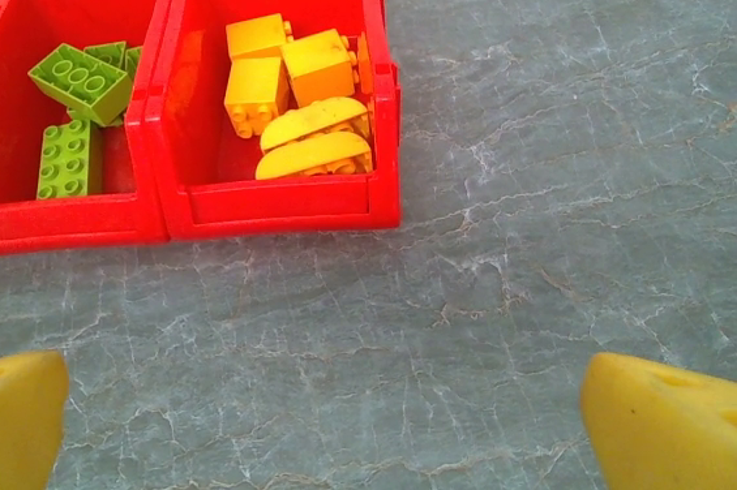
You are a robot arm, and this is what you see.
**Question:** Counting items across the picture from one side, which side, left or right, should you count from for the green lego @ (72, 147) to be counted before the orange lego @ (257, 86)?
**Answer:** left

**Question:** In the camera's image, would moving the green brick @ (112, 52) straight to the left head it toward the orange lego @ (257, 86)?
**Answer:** no

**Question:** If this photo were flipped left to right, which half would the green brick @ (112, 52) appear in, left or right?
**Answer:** right

